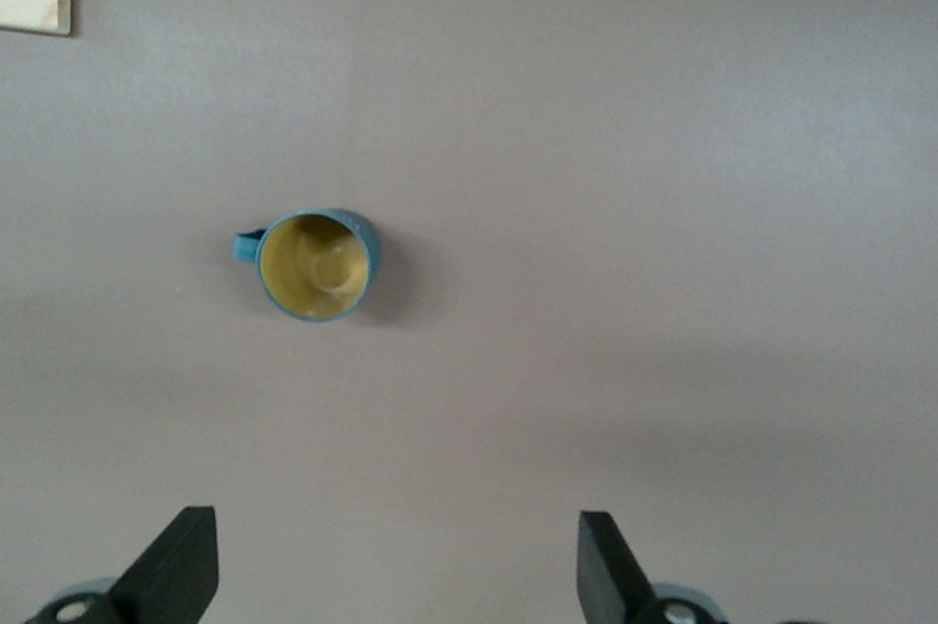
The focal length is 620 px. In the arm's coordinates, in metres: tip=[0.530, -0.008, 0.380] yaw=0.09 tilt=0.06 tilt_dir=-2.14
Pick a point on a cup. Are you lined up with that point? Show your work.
Cup: at (317, 257)
Spot straight below the gripper: (443, 296)
Gap right in the picture: about -0.109 m
Gap up in the picture: about 0.037 m
Picture right, in the arm's axes = (cos(yaw), sin(yaw)) = (cos(0.09), sin(0.09)) = (0.996, 0.090)
Picture up, in the arm's axes = (-sin(yaw), cos(yaw)) = (-0.090, 0.996)
Move = gap right * picture right + gap up * picture up = -0.109 * (0.996, 0.090) + 0.037 * (-0.090, 0.996) = (-0.112, 0.027) m
New position = tip + move = (0.530, -0.008) + (-0.112, 0.027) = (0.418, 0.019) m
Distance to move = sqrt((-0.112)^2 + 0.027^2) = 0.115 m
Lined up (within 0.02 m)? 0.115 >= 0.02, so no
